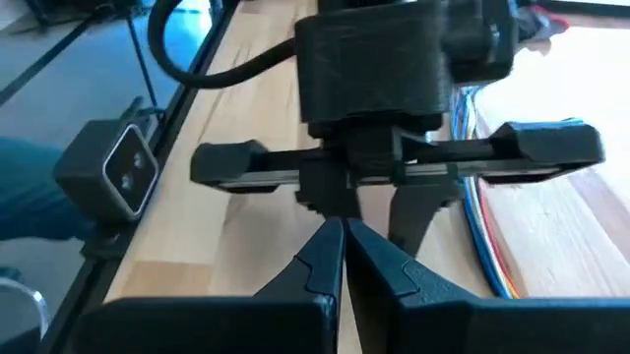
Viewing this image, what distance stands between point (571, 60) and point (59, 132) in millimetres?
1777

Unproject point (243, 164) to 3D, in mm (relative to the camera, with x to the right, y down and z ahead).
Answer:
(-35, -7, 155)

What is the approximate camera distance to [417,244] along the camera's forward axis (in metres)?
0.14

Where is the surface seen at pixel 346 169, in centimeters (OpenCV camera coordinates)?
(1.4, -0.4, 14.5)

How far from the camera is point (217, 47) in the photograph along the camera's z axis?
36.7 centimetres

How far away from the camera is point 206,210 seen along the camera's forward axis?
8.41 inches

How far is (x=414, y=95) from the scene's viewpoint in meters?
0.09

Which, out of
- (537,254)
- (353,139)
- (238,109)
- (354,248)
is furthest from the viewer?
(238,109)

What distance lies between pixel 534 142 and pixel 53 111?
1.93 meters

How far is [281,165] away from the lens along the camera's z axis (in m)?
0.16

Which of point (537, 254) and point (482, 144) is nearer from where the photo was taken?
point (482, 144)

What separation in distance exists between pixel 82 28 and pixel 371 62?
2674 mm

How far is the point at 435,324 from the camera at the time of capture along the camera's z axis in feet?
0.15

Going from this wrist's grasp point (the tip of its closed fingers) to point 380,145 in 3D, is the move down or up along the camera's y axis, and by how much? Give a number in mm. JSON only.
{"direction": "up", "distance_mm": 32}

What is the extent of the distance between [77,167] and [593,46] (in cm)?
60.1

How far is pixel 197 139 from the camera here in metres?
0.26

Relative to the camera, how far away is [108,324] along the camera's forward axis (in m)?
0.03

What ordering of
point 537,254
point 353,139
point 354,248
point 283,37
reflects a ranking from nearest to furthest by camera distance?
point 354,248 → point 353,139 → point 537,254 → point 283,37

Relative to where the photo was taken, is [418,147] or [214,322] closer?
[214,322]

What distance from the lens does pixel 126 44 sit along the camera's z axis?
6.375 feet

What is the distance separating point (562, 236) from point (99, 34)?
2.56m

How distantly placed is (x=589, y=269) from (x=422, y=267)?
205 mm

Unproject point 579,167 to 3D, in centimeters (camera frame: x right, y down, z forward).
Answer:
(11.1, -0.5, 13.2)

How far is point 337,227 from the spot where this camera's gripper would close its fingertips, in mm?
17

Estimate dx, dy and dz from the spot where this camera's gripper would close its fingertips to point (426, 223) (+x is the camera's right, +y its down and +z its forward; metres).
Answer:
(0.039, 0.002, 0.031)

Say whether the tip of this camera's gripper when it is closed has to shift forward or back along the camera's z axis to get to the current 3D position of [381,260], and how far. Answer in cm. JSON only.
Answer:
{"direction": "back", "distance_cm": 3.7}

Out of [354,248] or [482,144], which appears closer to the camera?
[354,248]
